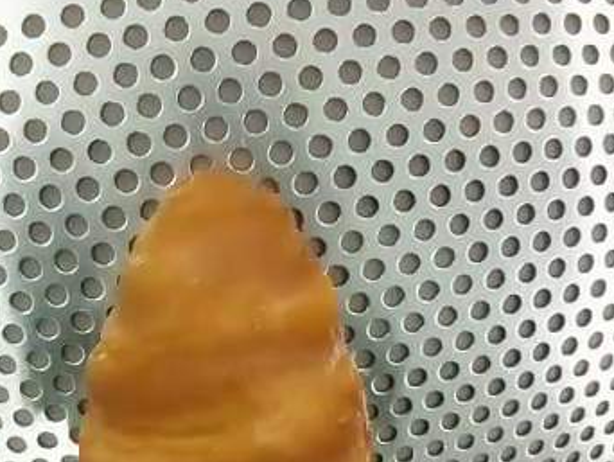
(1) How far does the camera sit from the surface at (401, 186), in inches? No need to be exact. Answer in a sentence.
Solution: Looking through the camera, the surface at (401, 186) is about 5 in away.
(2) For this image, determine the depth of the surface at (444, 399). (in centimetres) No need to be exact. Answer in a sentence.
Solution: Looking through the camera, the surface at (444, 399) is about 15 cm away.
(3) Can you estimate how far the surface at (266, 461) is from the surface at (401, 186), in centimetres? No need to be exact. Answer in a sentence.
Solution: The Euclidean distance from the surface at (401, 186) to the surface at (266, 461) measures 7 cm.
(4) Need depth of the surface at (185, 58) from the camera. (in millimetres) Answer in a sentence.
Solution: The estimated depth of the surface at (185, 58) from the camera is 125 mm.
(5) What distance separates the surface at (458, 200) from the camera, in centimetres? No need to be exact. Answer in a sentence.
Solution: Measured from the camera, the surface at (458, 200) is 14 cm away.
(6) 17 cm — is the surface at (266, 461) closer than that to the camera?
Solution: Yes
